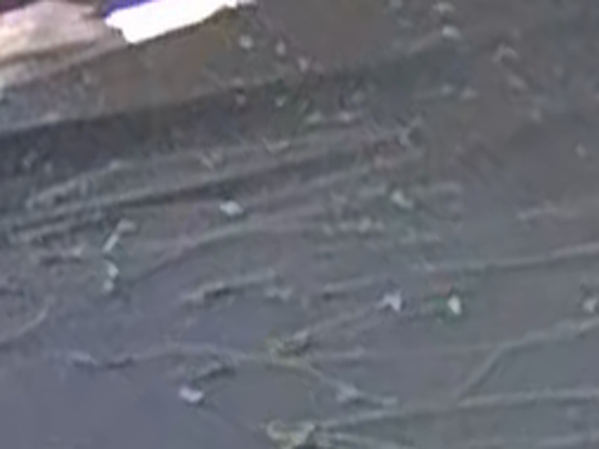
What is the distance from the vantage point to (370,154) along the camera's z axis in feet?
2.201

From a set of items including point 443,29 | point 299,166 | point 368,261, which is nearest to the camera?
point 368,261

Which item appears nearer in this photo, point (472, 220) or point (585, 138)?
point (472, 220)

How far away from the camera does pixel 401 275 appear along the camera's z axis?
55.9 centimetres

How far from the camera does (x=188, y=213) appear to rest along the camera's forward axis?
61.9 cm

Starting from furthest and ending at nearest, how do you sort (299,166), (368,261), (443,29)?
1. (443,29)
2. (299,166)
3. (368,261)

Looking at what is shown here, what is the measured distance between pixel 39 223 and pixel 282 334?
0.435 ft

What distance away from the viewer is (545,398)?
47.5 centimetres

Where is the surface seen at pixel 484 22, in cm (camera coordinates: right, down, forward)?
(9.1, -10.0, 84.1)

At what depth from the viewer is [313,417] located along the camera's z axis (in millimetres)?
472

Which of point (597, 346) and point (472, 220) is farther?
point (472, 220)

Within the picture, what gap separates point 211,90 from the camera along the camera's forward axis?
76.5 cm

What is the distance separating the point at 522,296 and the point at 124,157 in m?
0.209

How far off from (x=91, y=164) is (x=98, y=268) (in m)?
0.107

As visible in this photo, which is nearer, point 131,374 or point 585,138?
point 131,374

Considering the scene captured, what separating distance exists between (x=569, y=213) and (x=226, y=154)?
0.144 metres

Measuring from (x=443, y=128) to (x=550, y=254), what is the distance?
0.140 m

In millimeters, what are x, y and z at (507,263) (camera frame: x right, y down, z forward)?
(69, 13, 565)

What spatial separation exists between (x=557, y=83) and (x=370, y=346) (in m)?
0.271

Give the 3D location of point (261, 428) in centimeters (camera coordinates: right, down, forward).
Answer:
(-1.1, 5.7, 46.8)

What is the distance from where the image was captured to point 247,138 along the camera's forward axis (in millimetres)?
692

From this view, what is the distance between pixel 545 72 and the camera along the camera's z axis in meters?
0.767

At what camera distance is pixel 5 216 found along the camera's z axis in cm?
61.8
